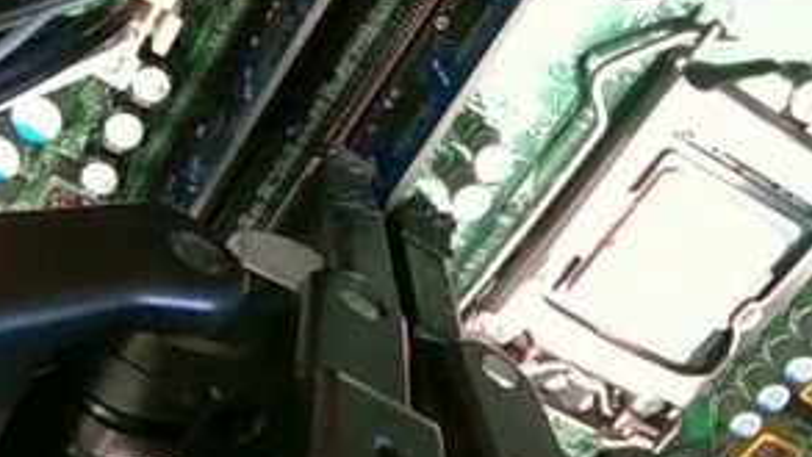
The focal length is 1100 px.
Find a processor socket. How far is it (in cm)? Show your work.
Position in the image: (705, 211)
Opposite edges: (564, 361), (783, 118)
Size in the image = sqrt((783 - 564)^2 + (361 - 118)^2) = 327 px
Real size ≈ 5.5 cm
Depth = focal length * real size / size in the image = 1100 * 5.5 / 327 = 18.5 cm
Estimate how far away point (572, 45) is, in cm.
17.2
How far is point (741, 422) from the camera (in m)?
0.21
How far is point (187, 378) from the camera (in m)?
0.11
